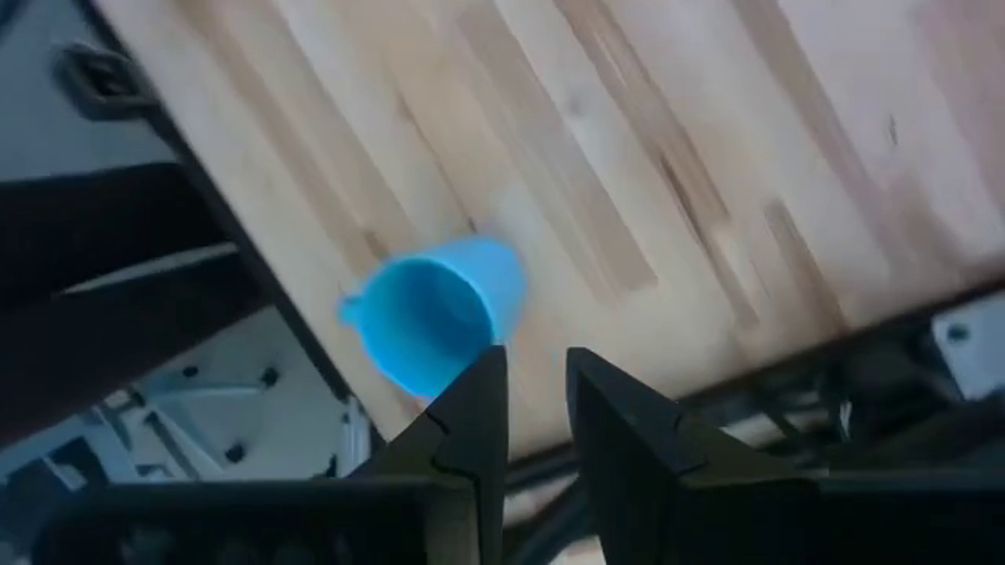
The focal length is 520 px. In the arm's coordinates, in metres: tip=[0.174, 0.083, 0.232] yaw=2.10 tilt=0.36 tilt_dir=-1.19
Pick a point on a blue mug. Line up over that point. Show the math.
Blue mug: pixel (432, 314)
Where the gripper would land: (650, 204)
Error right in the image ≈ -0.139 m
Error up in the image ≈ -0.082 m
Image right, in the arm's axes = (cos(yaw), sin(yaw)) = (cos(2.10), sin(2.10)) = (-0.505, 0.863)
Image up, in the arm's axes = (-sin(yaw), cos(yaw)) = (-0.863, -0.505)
Move = error right × image right + error up × image up = -0.139 × (-0.505, 0.863) + (-0.082) × (-0.863, -0.505) = (0.141, -0.079) m
Goal = tip + move = (0.174, 0.083) + (0.141, -0.079) = (0.315, 0.004) m
Distance to move = √(0.141² + (-0.079)²) = 0.162 m
Lined up already (within 0.02 m)? 0.162 ≥ 0.02, so no
